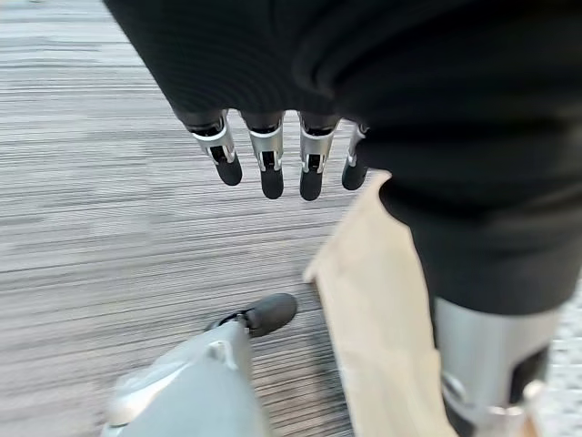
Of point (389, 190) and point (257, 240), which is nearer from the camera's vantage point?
point (389, 190)

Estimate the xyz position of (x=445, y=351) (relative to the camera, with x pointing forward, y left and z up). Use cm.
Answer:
(7.5, -3.9, -3.1)

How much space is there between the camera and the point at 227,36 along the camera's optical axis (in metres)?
0.061

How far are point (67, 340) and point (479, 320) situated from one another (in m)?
0.627

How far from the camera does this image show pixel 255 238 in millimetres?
601

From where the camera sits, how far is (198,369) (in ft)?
0.736

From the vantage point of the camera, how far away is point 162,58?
0.069 meters

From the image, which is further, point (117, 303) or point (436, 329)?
point (117, 303)

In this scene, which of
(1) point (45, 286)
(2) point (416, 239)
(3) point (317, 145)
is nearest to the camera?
(2) point (416, 239)

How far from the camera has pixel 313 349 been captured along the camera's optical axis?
1.783 feet

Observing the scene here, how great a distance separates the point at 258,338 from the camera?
535mm

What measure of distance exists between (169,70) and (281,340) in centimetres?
52.6

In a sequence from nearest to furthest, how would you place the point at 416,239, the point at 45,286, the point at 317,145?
the point at 416,239, the point at 317,145, the point at 45,286

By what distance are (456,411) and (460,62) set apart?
79 mm

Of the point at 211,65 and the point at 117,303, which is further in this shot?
the point at 117,303

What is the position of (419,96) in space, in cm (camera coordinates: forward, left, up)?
(5.3, -2.3, 2.6)

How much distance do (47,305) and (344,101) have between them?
645 mm

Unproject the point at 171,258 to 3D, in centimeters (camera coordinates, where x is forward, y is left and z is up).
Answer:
(56.1, 24.8, -4.6)

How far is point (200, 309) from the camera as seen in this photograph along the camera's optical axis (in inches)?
21.05

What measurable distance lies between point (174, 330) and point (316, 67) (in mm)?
549

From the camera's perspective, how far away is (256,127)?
0.455 ft

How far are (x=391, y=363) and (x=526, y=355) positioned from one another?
1.035ft

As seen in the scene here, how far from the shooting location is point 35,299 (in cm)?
50.1
